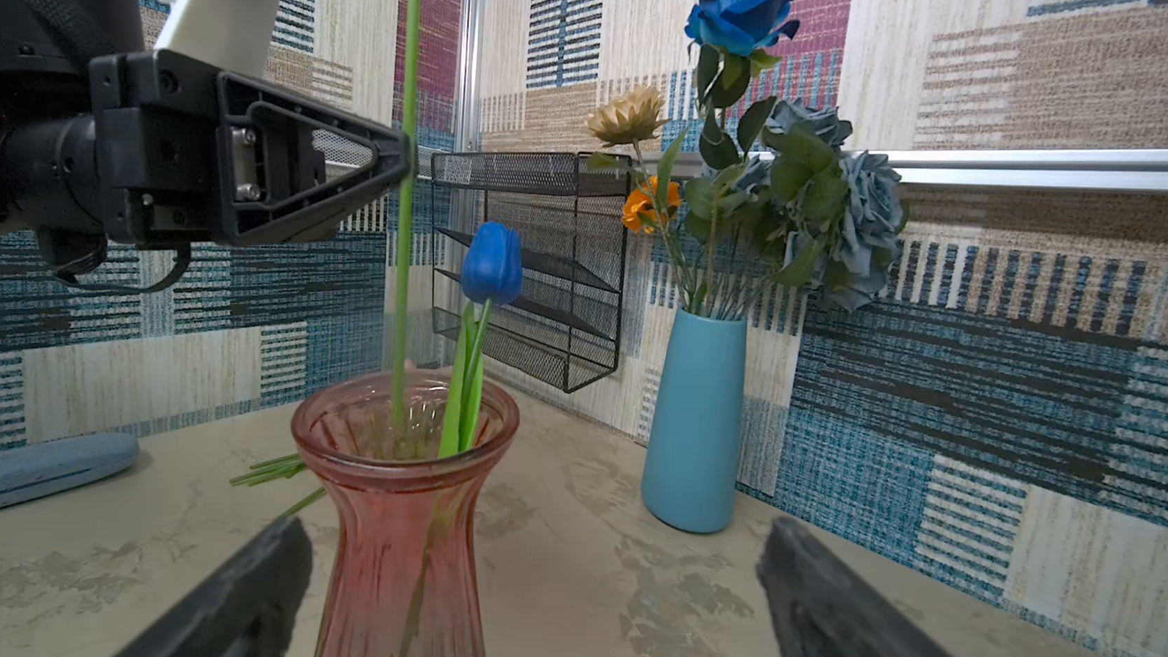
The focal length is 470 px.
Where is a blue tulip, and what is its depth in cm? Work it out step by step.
Pixel: (493, 265)
Endpoints: (490, 300), (495, 222)
Size in the image = √((495 − 490)² + (300 − 222)²) = 78 px
Real size ≈ 4.1 cm
Depth = focal length × real size ÷ size in the image = 470 × 4.1 ÷ 78 = 24.7 cm
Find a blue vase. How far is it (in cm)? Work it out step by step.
Pixel: (688, 486)
Endpoints: (682, 529), (713, 320)
Size in the image = √((713 − 682)² + (529 − 320)²) = 211 px
Real size ≈ 21.1 cm
Depth = focal length × real size ÷ size in the image = 470 × 21.1 ÷ 211 = 47.0 cm
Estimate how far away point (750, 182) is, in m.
0.463
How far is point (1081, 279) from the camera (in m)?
0.421
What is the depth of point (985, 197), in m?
0.459
